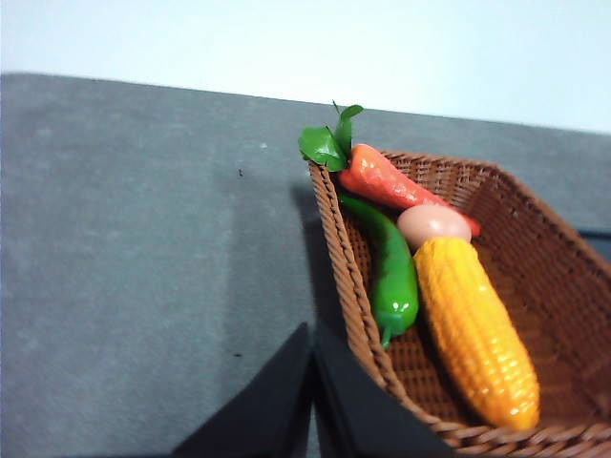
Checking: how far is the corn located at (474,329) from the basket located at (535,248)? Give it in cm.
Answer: 14cm.
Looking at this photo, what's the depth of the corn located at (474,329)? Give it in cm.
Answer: 24cm.
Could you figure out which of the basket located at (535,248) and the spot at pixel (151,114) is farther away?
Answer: The spot at pixel (151,114).
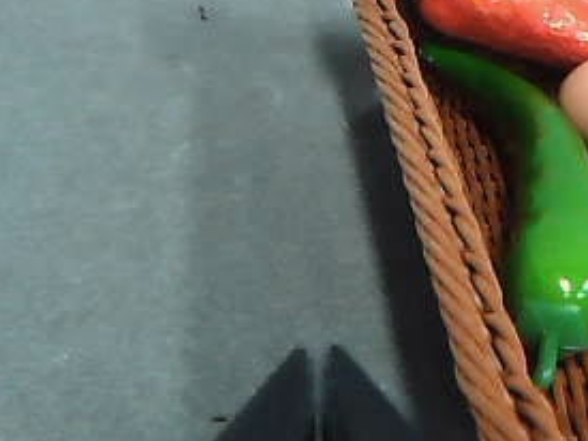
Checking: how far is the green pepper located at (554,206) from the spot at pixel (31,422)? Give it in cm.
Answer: 16cm.
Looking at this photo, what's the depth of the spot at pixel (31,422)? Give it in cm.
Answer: 27cm.
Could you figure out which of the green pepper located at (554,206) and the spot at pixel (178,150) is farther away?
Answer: The spot at pixel (178,150).
